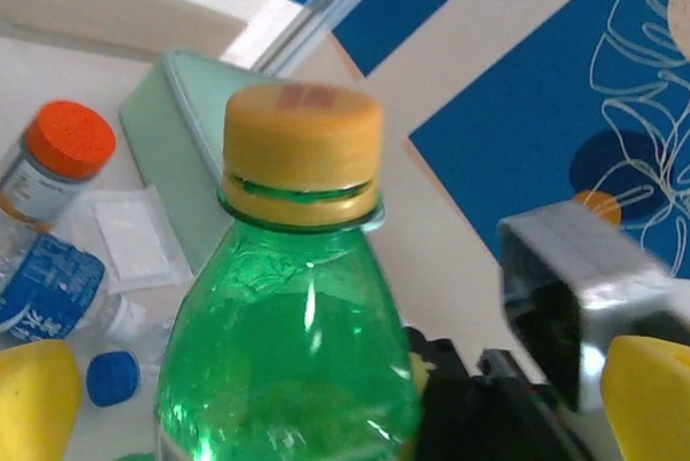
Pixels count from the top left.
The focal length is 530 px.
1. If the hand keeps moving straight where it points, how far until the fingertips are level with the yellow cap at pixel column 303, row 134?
Approximately 0.011 m.
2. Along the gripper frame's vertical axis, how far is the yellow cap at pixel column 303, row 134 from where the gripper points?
Up: 0.040 m.
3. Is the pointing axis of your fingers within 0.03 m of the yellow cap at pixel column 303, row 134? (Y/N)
N.
